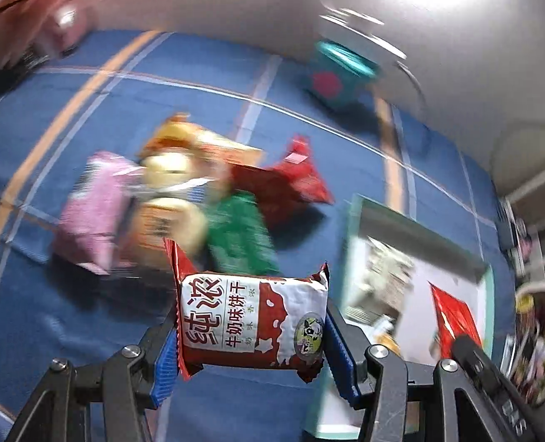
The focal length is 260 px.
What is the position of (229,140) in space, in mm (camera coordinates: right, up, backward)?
(-48, 94, -285)

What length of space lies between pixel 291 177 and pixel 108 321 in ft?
0.713

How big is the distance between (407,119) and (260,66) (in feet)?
0.950

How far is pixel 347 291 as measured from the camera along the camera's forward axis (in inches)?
10.12

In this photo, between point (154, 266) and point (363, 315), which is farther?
point (363, 315)

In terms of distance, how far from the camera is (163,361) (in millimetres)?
70

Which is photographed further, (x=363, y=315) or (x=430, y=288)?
(x=430, y=288)

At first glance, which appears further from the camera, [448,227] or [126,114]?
[448,227]

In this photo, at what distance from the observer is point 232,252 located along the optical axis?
0.214 metres

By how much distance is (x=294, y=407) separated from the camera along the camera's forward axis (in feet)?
0.678

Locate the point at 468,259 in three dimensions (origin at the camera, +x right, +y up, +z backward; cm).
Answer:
(31.6, -5.5, -32.0)

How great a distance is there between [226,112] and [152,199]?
0.542 feet

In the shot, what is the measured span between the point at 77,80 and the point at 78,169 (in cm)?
17.4

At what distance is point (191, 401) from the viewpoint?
183 mm

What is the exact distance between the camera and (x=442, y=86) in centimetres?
35.7

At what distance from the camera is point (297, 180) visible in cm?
24.1

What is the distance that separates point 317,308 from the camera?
0.100 metres
